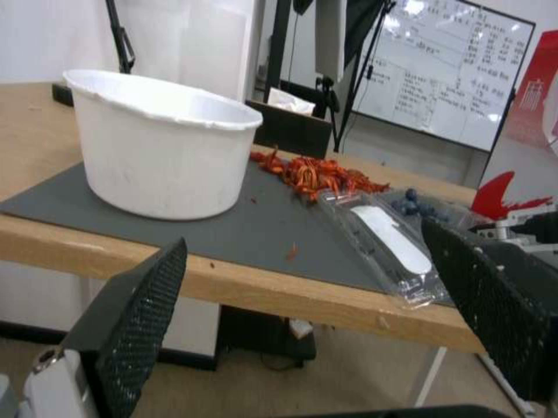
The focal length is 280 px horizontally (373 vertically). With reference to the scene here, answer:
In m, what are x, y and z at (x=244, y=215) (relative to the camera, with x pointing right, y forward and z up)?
(-0.045, 0.366, -0.004)

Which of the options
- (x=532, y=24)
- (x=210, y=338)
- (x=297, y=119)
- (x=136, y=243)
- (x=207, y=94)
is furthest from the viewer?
(x=532, y=24)

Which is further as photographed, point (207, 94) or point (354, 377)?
point (354, 377)

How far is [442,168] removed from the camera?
3.182m

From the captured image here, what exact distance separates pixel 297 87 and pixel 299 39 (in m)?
0.313

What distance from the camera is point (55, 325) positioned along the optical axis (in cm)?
105.0

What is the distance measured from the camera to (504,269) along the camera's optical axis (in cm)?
7.8

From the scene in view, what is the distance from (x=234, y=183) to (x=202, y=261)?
10.4 cm

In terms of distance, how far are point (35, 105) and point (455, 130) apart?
3176 mm

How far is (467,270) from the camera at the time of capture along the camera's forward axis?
0.294ft

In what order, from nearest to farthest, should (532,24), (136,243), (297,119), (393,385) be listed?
(136,243), (297,119), (393,385), (532,24)

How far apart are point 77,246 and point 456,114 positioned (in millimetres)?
3202

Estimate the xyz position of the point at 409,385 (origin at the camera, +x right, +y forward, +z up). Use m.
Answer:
(0.619, 1.329, -0.620)

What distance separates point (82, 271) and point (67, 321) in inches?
41.06

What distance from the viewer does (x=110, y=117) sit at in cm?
26.2

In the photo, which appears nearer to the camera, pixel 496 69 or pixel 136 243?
pixel 136 243

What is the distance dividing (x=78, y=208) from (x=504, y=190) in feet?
2.292

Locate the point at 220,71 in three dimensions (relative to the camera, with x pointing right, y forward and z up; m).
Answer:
(-0.167, 0.797, 0.297)

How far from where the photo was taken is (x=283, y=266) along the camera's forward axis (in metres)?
0.292

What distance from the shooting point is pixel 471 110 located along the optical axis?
8.898 feet

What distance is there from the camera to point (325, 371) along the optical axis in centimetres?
127.0

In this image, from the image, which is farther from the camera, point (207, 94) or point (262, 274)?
point (207, 94)

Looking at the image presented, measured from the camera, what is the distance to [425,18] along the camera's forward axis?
2454 mm
